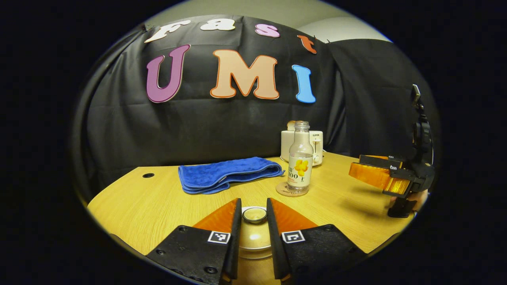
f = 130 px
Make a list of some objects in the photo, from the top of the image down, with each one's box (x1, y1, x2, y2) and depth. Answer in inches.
1. beige letter: [210, 49, 279, 99]; 18.7 in
2. blue letter: [292, 65, 316, 103]; 24.3 in
3. glass bottle: [287, 121, 314, 194]; 10.4 in
4. white toaster: [280, 130, 323, 166]; 16.5 in
5. blue towel: [178, 157, 284, 194]; 14.0 in
6. round coaster: [276, 182, 307, 197]; 12.5 in

